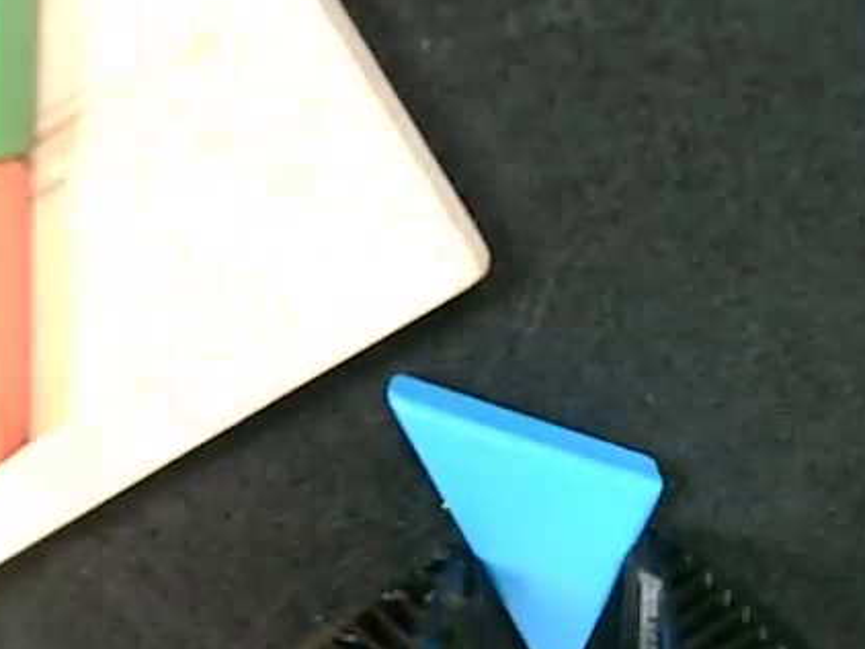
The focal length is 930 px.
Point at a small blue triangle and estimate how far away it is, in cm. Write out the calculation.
Position in the image: (529, 502)
Endpoints: (466, 539), (624, 448)
Span in the image = sqrt((624 - 466)**2 + (539 - 448)**2) = 182 px
Real span ~ 2.4 cm
Depth = focal length * real span / span in the image = 930 * 2.4 / 182 = 12.3 cm
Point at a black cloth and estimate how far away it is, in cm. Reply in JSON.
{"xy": [829, 334], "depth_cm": 11.5}
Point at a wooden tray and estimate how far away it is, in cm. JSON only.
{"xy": [257, 234], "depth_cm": 10.5}
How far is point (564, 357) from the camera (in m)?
0.115
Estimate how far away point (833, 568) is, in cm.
13.0
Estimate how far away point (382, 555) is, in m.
0.127
